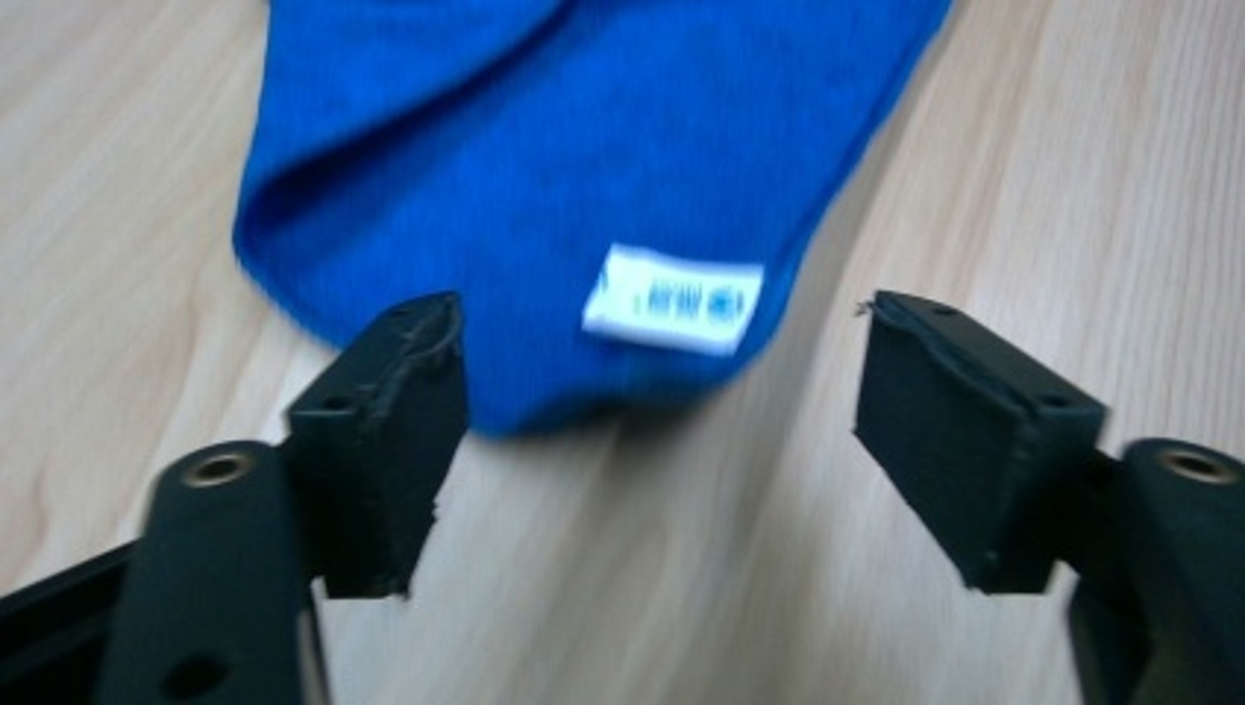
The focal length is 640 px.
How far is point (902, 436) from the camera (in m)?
0.090
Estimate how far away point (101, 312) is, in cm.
16.3
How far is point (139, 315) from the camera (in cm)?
16.2
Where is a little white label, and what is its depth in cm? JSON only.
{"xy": [673, 298], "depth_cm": 14.6}
